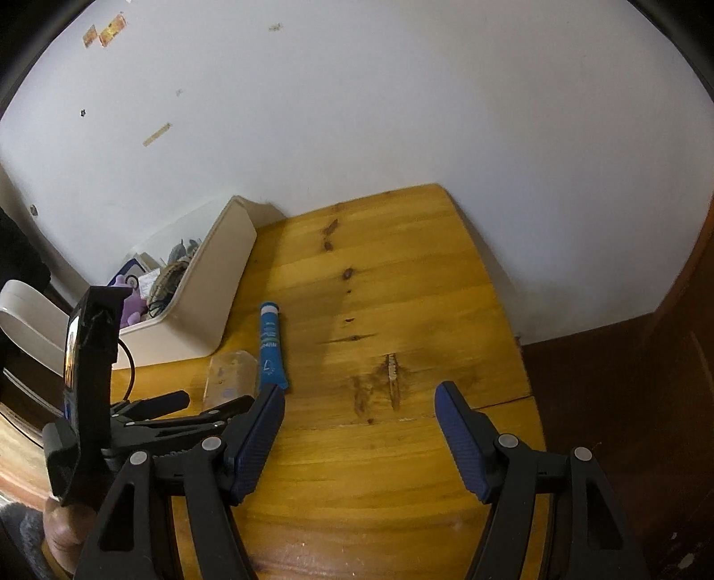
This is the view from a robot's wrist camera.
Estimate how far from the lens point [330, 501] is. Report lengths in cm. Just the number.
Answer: 16.5
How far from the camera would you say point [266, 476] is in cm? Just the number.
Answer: 18.8
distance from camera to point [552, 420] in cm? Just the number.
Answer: 62.9
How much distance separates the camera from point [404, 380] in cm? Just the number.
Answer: 21.1
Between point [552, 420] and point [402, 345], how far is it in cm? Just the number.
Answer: 73.9
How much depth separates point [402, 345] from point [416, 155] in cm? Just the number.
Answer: 10.6
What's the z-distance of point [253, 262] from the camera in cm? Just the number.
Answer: 37.5
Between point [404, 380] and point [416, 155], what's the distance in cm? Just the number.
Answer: 30.4
